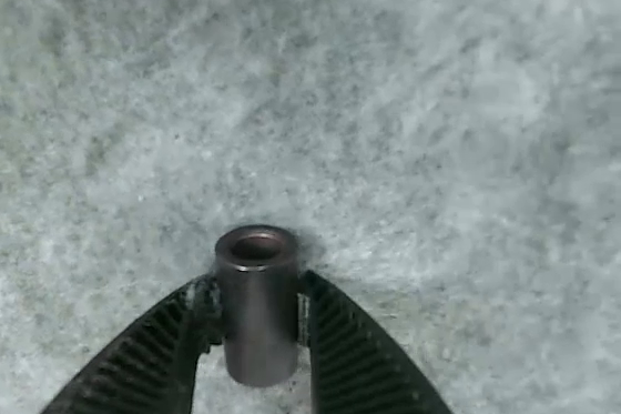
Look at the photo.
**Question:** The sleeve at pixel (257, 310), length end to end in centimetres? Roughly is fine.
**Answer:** roughly 4 centimetres

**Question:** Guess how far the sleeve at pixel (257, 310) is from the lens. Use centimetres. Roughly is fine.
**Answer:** roughly 11 centimetres

